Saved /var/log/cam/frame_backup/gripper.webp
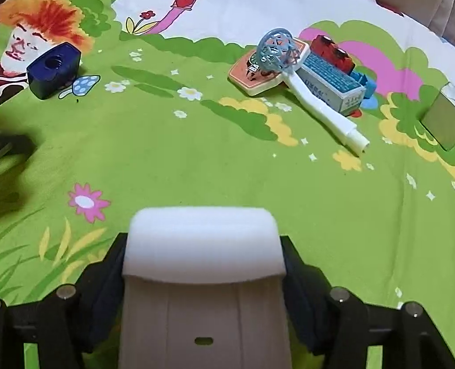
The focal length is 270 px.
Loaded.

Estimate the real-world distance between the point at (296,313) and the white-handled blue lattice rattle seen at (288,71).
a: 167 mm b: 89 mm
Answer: a
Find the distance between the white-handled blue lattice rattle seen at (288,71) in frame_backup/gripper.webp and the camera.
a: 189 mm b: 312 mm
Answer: a
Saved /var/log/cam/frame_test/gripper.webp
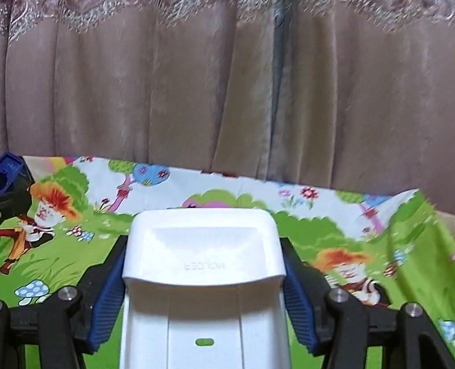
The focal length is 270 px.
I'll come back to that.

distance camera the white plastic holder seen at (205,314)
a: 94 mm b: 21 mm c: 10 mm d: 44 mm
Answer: a
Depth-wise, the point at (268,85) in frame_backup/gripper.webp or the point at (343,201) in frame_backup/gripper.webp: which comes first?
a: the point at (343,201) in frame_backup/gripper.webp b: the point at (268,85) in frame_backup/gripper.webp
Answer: a
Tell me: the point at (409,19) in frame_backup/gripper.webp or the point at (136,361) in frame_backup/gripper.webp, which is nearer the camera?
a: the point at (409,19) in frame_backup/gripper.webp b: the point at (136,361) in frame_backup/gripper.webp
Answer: b
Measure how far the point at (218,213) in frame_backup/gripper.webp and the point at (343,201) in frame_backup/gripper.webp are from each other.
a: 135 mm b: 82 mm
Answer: b
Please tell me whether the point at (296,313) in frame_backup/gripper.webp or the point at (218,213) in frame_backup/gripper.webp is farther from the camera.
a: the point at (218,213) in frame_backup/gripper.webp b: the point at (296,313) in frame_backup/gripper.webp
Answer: a
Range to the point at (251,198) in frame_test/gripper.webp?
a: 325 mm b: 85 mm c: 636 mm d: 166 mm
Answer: c
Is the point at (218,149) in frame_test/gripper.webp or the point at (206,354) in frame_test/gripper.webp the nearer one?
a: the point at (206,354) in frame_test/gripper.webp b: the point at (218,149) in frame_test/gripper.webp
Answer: a
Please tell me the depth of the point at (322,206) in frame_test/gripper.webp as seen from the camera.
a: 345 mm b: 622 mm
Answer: b
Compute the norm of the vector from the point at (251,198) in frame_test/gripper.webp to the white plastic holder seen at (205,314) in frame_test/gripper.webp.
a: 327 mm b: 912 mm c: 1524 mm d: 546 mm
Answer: d
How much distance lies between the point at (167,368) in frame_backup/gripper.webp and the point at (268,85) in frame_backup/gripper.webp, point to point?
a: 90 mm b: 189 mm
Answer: b
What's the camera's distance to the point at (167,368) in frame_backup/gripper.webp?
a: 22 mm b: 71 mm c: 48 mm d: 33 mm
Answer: b
